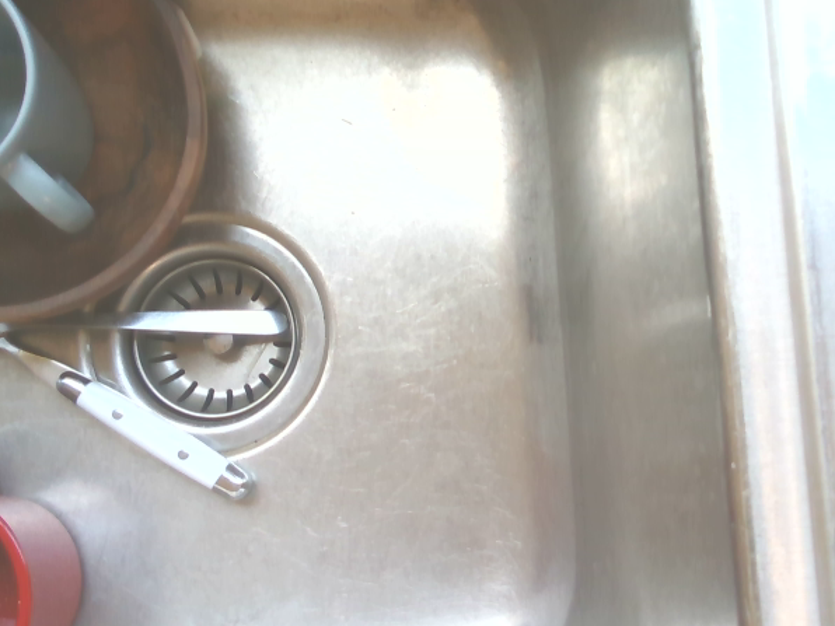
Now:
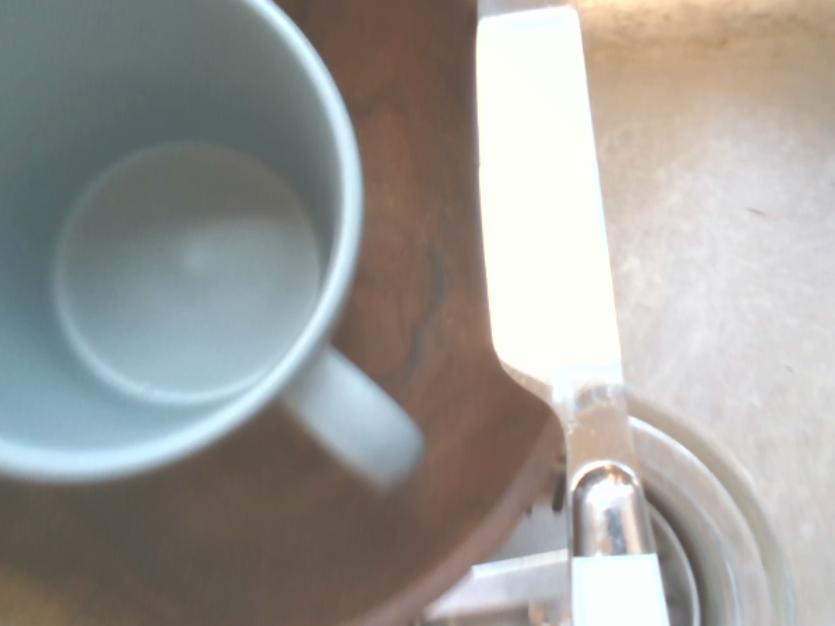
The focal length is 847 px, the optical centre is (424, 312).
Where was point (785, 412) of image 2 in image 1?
[346, 236]
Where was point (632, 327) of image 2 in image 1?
[269, 182]
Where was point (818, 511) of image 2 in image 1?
[356, 291]
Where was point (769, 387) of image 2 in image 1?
[339, 222]
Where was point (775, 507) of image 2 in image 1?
[333, 286]
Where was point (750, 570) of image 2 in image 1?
[314, 319]
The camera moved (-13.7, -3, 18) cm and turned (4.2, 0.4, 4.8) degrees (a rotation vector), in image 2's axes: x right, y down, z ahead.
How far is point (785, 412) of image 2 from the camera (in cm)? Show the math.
In image 1: (346, 236)
Lens distortion: small
With the camera's turn undone = (346, 236) rotated by (-4.2, -0.4, -4.8) degrees = (337, 305)
Disparity in x = 337 - 785 = -448 px
Pixels from centre = 337 - 424 = -87 px
Depth = (focal length * move right - pixels from centre * move ahead) / disparity = (847 * (-13.7) - (-87) * 18) / (-448) = (-11603.9 - (-1566)) / (-448) = -10037.9 / (-448) = 22.4 cm
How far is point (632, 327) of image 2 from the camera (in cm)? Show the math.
In image 1: (269, 182)
Lens distortion: small
With the camera's turn undone = (269, 182) rotated by (-4.2, -0.4, -4.8) degrees = (256, 258)
Disparity in x = 256 - 632 = -376 px
Pixels from centre = 256 - 424 = -168 px
Depth = (focal length * move right - pixels from centre * move ahead) / disparity = (847 * (-13.7) - (-168) * 18) / (-376) = (-11603.9 - (-3024)) / (-376) = -8579.9 / (-376) = 22.8 cm
